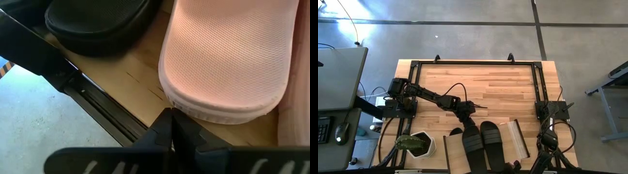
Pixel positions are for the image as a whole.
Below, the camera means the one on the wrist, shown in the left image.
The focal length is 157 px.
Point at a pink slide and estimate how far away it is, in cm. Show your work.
Location: (228, 57)
Opposite edges: (162, 49), (289, 65)
Apparent size = √((289 - 162)² + (65 - 49)²) = 128 px
Actual size ≈ 7.4 cm
Distance from the camera = focal length × actual size / apparent size = 157 × 7.4 / 128 = 9.1 cm
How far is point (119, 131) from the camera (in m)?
0.12
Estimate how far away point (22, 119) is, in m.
1.14
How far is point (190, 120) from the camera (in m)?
0.08
